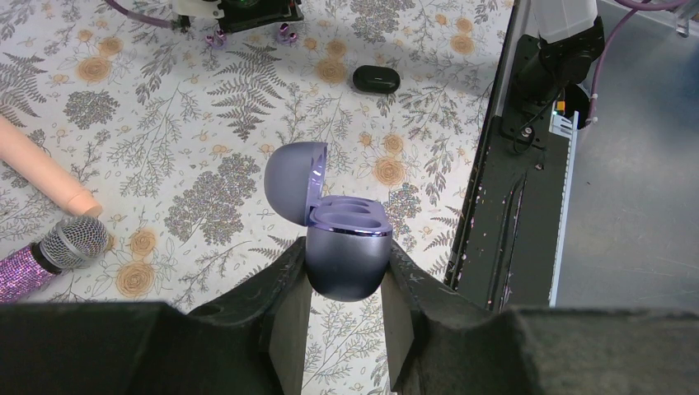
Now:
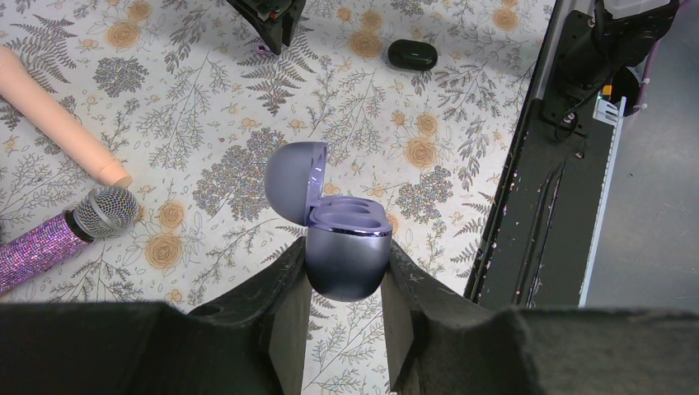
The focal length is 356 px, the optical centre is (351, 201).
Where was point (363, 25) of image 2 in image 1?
[329, 54]
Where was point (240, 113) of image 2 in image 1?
[211, 140]
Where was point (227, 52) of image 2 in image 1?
[197, 82]
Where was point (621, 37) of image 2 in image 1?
[563, 57]
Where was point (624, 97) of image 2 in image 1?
[576, 111]
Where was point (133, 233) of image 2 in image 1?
[104, 262]
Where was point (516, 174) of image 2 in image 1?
[481, 188]
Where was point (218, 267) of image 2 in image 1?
[191, 292]
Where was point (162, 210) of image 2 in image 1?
[134, 238]
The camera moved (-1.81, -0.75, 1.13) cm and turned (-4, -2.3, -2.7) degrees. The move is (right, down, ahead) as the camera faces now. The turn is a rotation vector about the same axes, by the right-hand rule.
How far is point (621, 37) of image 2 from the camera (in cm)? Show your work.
Match in image 1: (563, 57)
Lens distortion: small
Without the rotation = (563, 57) rotated by (4, 2.3, 2.7) degrees = (598, 34)
Shift in x = 598 - 621 = -23 px
Pixels from centre = 598 - 351 = 247 px
Depth = (focal length * move right - pixels from centre * move ahead) / shift = (356 * (-1.81) - 247 * 1.13) / (-23) = (-644.36 - 279.11) / (-23) = -923.47 / (-23) = 40.2 cm
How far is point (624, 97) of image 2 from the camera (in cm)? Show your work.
Match in image 1: (576, 111)
Lens distortion: small
Without the rotation = (576, 111) rotated by (4, 2.3, 2.7) degrees = (606, 93)
Shift in x = 606 - 624 = -18 px
Pixels from centre = 606 - 351 = 255 px
Depth = (focal length * move right - pixels from centre * move ahead) / shift = (356 * (-1.81) - 255 * 1.13) / (-18) = (-644.36 - 288.15) / (-18) = -932.51 / (-18) = 51.8 cm
